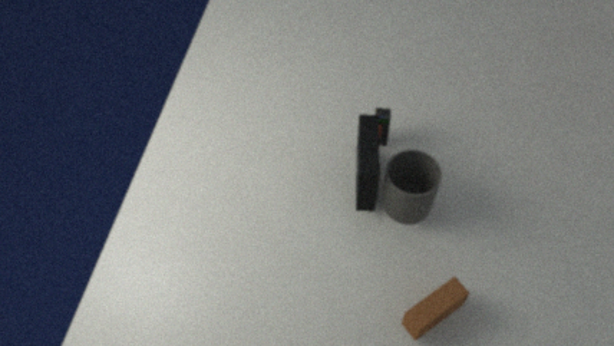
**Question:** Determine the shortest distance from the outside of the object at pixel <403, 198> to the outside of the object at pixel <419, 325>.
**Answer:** ~13.1cm

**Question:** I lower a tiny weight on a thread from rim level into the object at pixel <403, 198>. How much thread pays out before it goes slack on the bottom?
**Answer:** ~10.2cm

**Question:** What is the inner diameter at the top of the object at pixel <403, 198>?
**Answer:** ~9.1cm

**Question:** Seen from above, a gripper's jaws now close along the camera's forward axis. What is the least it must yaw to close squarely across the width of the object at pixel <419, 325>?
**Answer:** ~34°

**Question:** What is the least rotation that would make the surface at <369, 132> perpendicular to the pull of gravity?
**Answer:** ~0°

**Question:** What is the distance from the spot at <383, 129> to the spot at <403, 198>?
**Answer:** ~18.5cm

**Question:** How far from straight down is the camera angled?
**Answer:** ~33°

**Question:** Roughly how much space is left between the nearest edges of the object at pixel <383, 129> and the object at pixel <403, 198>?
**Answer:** ~8.8cm

